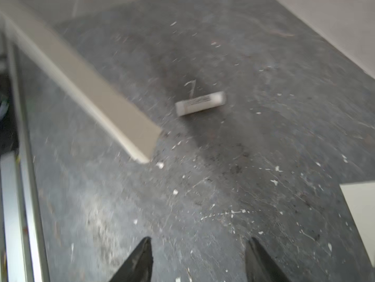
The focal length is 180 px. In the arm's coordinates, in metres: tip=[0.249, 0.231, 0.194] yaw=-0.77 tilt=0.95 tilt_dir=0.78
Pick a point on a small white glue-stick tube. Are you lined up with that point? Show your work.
Small white glue-stick tube: pixel (201, 103)
Where the gripper would land, going straight down: (193, 243)
Gap right in the image: about 0.012 m
Gap up in the image: about 0.220 m
Image right, in the arm's axes = (cos(yaw), sin(yaw)) = (cos(-0.77), sin(-0.77)) = (0.718, -0.696)
Image up, in the arm's axes = (-sin(yaw), cos(yaw)) = (0.696, 0.718)
Move = gap right * image right + gap up * image up = 0.012 * (0.718, -0.696) + 0.220 * (0.696, 0.718) = (0.162, 0.150) m
New position = tip + move = (0.249, 0.231) + (0.162, 0.150) = (0.411, 0.381) m
Length of the move = sqrt(0.162^2 + 0.150^2) = 0.221 m
Lined up (within 0.02 m)? 0.221 >= 0.02, so no
